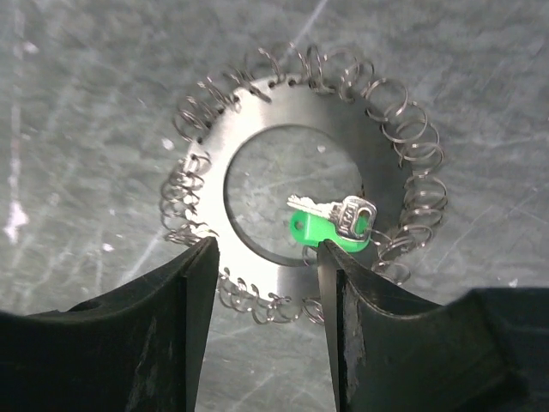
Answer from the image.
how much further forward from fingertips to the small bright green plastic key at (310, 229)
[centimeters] The small bright green plastic key at (310, 229) is 3.6 centimeters ahead.
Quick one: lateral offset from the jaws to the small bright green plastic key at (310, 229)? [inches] It comes to 0.8 inches to the right.
